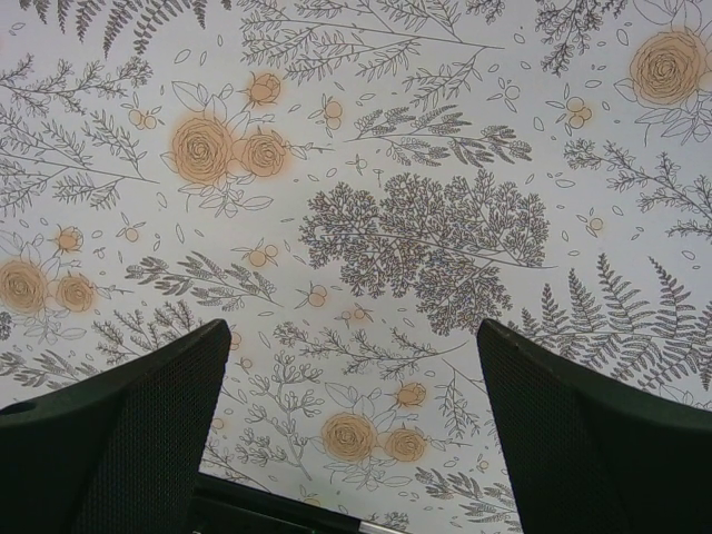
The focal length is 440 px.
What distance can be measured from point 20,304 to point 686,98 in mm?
457

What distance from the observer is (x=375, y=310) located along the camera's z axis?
291 millimetres

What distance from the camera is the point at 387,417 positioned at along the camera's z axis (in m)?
0.306

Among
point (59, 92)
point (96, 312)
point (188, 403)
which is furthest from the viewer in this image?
point (96, 312)

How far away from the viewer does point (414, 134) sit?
265mm

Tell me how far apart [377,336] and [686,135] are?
0.721ft

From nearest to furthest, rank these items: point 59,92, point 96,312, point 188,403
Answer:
point 188,403 → point 59,92 → point 96,312

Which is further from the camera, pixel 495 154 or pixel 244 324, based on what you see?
pixel 244 324

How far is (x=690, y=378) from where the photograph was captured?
0.916 feet

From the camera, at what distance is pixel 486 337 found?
0.459 feet

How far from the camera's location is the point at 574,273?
27.3 centimetres

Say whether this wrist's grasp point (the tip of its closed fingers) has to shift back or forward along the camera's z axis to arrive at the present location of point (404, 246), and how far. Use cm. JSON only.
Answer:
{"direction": "forward", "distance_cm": 13.1}

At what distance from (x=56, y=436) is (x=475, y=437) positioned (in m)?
0.285

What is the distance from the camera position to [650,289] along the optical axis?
0.886 feet

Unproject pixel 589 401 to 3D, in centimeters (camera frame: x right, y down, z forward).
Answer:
(4.3, 2.4, 7.9)

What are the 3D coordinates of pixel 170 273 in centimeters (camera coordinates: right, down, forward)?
(-12.8, 0.1, 30.0)

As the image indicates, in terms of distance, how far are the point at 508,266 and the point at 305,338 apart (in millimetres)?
142

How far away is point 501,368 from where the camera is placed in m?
0.126

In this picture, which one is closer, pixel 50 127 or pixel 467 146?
pixel 467 146

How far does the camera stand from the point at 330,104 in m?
0.266

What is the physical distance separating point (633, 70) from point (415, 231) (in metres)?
0.153

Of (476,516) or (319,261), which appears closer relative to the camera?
(319,261)

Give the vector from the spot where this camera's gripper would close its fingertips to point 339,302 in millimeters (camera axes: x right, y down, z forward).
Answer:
(-10, 1, 143)

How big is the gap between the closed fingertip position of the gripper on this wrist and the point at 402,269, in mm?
139

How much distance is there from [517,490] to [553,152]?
0.209 metres

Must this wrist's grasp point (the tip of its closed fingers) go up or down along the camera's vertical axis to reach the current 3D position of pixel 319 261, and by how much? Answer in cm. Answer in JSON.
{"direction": "up", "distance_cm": 2.6}

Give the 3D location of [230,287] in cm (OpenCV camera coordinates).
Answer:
(-8.6, 1.1, 29.8)
